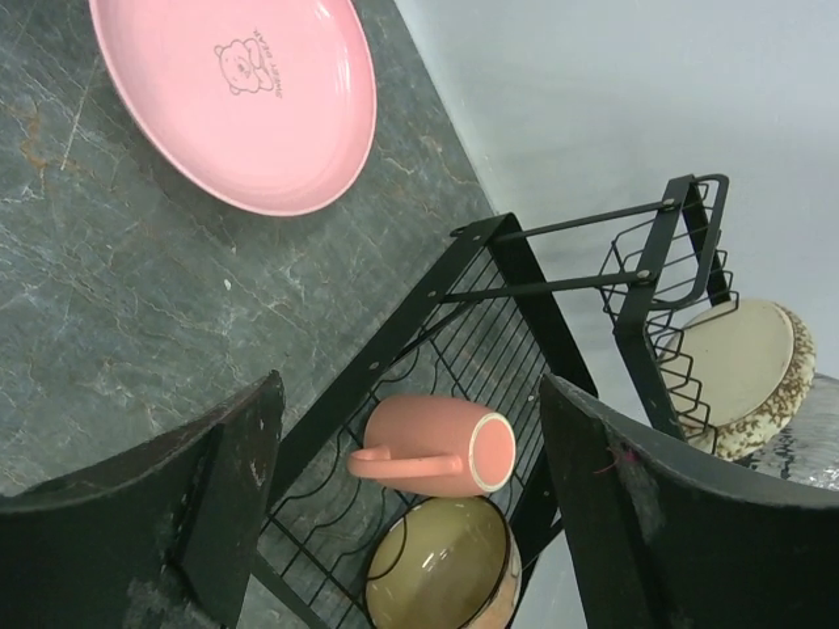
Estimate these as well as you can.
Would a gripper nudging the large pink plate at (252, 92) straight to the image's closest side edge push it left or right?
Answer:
left
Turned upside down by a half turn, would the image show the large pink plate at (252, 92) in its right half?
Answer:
yes
